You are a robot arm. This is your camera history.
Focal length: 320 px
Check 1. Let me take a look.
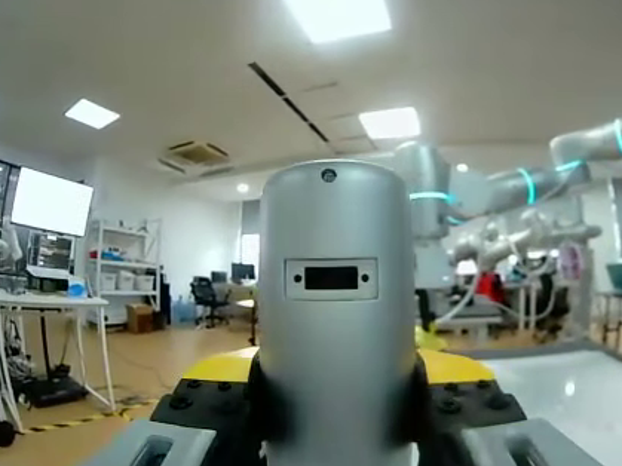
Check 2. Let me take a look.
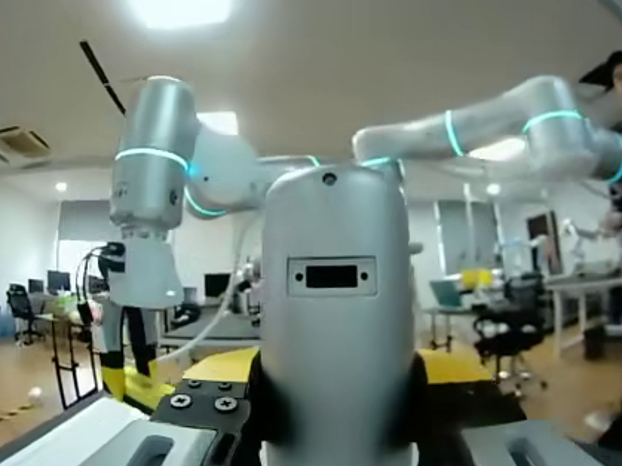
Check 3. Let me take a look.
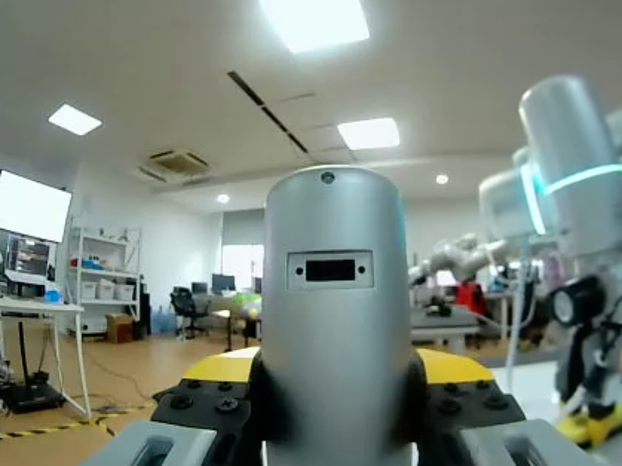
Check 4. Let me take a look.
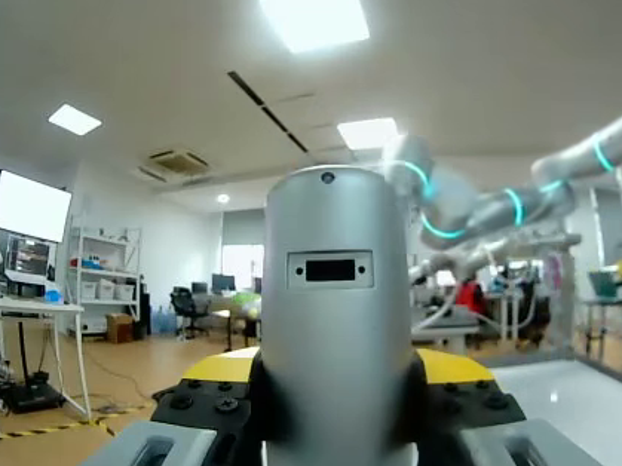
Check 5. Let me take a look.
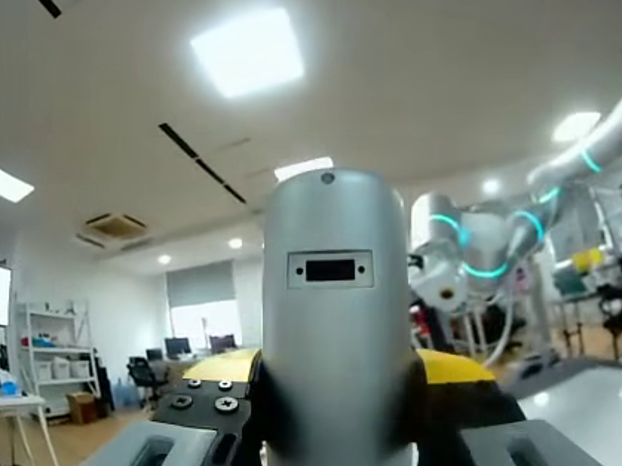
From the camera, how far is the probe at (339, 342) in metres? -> In camera coordinates, the probe at (339, 342) has a depth of 0.08 m.
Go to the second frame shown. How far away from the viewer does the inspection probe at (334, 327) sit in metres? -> The z-distance from the camera to the inspection probe at (334, 327) is 0.08 m.
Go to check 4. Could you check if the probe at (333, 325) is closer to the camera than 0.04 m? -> No.
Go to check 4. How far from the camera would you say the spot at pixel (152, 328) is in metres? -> The distance between the lens and the spot at pixel (152, 328) is 4.69 m.
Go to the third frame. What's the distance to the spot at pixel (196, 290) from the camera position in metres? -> Measured from the camera, the spot at pixel (196, 290) is 5.57 m away.
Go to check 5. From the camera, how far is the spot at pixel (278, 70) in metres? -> Along the camera's viewing axis, the spot at pixel (278, 70) is 1.85 m out.
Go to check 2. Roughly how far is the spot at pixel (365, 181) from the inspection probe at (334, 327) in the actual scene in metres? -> The spot at pixel (365, 181) and the inspection probe at (334, 327) are 0.04 m apart.
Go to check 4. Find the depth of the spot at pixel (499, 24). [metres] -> The spot at pixel (499, 24) sits 1.57 m from the camera.
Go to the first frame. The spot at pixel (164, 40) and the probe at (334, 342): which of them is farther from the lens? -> In terms of distance to the camera, between the spot at pixel (164, 40) and the probe at (334, 342) the larger belongs to the spot at pixel (164, 40).
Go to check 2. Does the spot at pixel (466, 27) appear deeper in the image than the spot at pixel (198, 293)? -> No.
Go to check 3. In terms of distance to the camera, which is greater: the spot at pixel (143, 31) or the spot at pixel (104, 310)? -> Between the spot at pixel (143, 31) and the spot at pixel (104, 310), the one lying at greater depth is the spot at pixel (104, 310).
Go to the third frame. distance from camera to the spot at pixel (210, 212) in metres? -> The spot at pixel (210, 212) lies at roughly 6.22 m from the camera.
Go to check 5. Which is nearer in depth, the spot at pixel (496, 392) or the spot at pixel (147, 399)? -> The spot at pixel (496, 392) and the spot at pixel (147, 399) differ in depth, and the closer of them is the spot at pixel (496, 392).
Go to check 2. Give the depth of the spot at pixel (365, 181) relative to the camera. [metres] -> The distance between the lens and the spot at pixel (365, 181) is 0.09 m.
